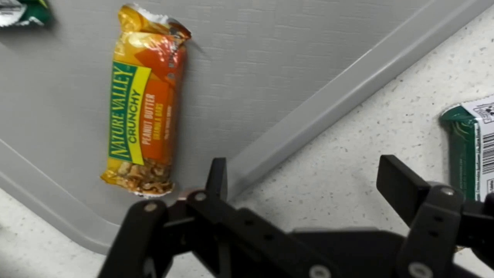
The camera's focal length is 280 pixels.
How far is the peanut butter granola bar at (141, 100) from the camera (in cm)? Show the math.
Physical size ≈ 4.2 cm
Edges: (110, 97), (178, 105)
Apparent size = √((178 − 110)² + (105 − 97)²) = 68 px
Distance from the camera = focal length × physical size / apparent size = 280 × 4.2 / 68 = 17.3 cm
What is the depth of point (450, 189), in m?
0.12
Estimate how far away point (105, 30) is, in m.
0.18
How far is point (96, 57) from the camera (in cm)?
19.0
